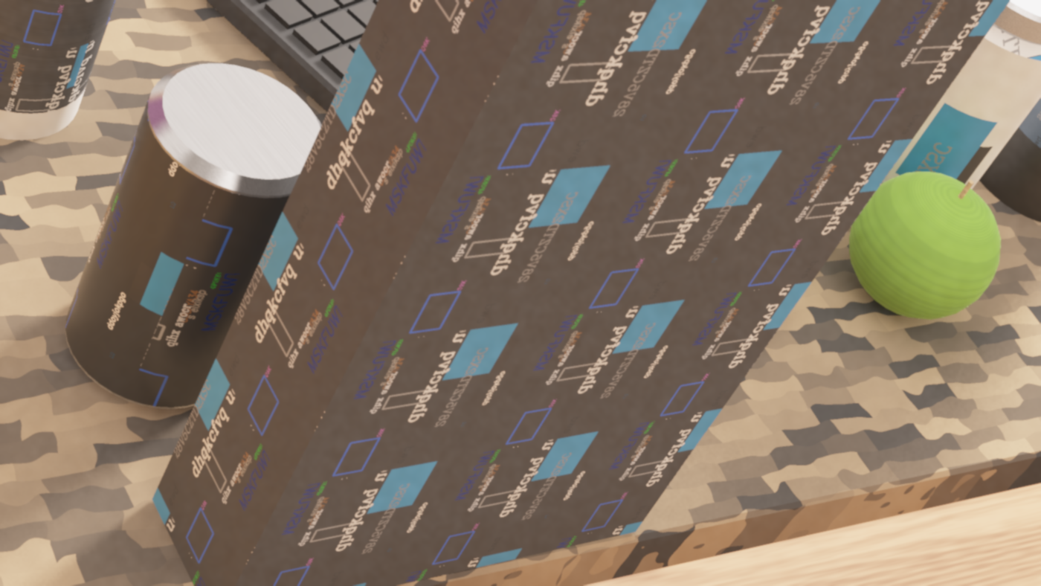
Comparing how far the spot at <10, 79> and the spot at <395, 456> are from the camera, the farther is the spot at <10, 79>.
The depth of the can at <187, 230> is 71.9 cm.
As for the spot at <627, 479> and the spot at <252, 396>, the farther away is the spot at <627, 479>.
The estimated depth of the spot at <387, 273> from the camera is 61.4 cm.
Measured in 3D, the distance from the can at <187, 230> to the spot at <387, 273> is 13.0 cm.
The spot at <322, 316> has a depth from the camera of 64.6 cm.
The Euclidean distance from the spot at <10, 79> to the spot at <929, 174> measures 43.3 cm.
